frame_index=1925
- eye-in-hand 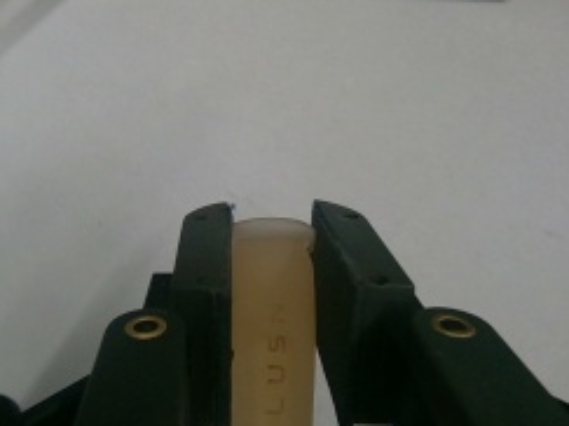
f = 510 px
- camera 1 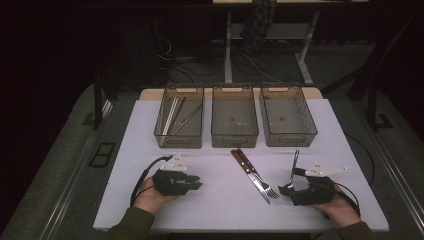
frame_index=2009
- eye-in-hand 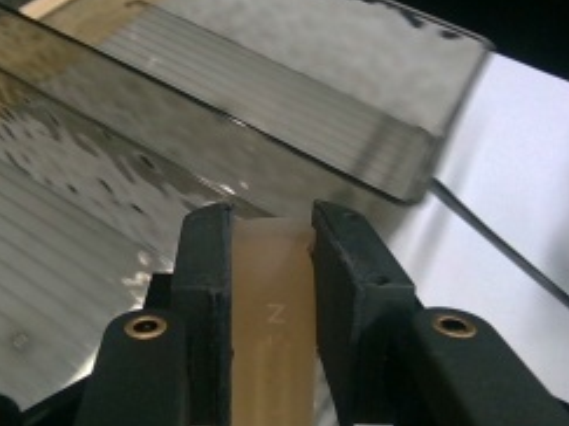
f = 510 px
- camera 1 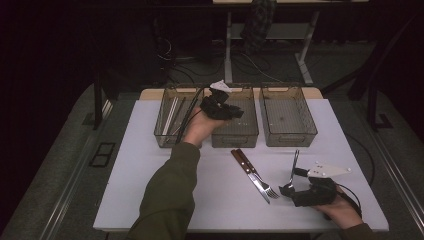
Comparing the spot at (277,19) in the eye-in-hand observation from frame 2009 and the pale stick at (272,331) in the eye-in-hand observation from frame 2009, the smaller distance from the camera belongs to the pale stick at (272,331) in the eye-in-hand observation from frame 2009.
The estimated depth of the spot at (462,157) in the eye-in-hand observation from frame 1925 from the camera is 0.196 m.
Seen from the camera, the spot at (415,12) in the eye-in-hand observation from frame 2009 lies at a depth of 0.318 m.
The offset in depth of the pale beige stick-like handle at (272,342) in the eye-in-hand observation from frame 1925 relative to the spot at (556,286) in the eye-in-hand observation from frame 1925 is -0.089 m.
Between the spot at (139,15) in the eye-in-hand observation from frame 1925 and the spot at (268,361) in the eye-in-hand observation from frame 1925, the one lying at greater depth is the spot at (139,15) in the eye-in-hand observation from frame 1925.
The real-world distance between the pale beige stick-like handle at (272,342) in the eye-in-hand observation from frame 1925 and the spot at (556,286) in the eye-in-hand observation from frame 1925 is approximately 0.127 m.
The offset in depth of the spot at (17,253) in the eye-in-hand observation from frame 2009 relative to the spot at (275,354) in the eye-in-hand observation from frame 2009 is 0.157 m.
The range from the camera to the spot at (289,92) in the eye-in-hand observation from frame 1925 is 0.193 m.
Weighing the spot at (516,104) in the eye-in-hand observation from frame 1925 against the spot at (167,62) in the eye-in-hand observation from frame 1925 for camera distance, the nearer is the spot at (167,62) in the eye-in-hand observation from frame 1925.
